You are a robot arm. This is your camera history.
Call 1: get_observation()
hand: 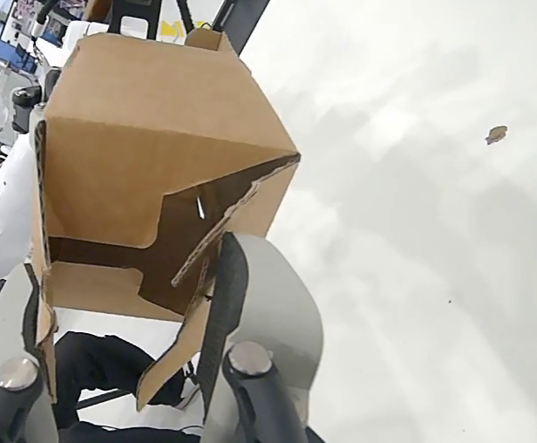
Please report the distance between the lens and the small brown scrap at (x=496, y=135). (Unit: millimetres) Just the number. 330
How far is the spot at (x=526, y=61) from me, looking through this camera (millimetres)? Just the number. 332
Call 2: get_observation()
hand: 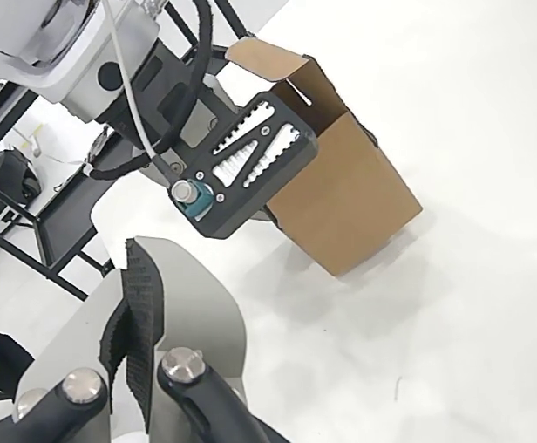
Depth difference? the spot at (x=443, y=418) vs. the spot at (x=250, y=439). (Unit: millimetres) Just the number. 213
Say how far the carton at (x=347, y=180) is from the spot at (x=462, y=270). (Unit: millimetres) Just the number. 105
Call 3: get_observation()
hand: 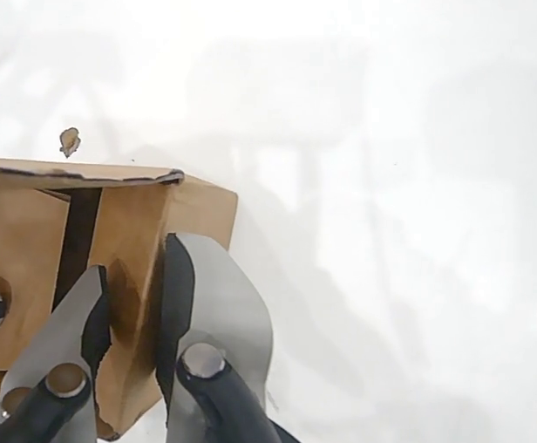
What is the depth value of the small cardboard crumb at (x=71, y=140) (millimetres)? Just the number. 197
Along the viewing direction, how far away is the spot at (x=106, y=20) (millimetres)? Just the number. 189
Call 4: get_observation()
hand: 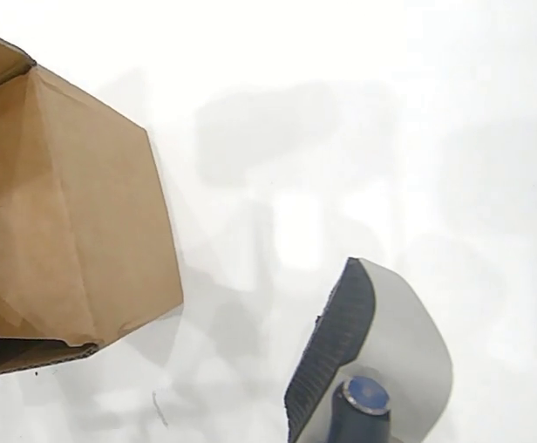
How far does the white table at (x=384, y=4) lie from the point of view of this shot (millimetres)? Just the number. 174
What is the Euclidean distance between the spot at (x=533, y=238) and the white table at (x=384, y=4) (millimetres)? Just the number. 98
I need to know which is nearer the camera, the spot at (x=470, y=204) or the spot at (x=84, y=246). spot at (x=84, y=246)
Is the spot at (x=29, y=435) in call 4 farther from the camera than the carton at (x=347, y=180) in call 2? No
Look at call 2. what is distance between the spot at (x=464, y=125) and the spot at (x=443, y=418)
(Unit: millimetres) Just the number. 238
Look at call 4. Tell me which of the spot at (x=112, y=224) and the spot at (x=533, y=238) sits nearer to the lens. spot at (x=112, y=224)
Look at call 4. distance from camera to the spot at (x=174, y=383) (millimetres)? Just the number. 185
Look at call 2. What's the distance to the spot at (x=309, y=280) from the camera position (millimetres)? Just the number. 388
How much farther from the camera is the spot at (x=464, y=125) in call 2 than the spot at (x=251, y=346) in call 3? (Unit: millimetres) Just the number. 308
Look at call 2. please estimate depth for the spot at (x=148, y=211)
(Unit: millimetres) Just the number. 569
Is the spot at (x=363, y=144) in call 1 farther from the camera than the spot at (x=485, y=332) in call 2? Yes
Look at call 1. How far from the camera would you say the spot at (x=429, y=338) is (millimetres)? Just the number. 309
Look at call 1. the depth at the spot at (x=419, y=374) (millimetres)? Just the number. 305
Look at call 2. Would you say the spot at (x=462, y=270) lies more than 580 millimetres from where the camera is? No
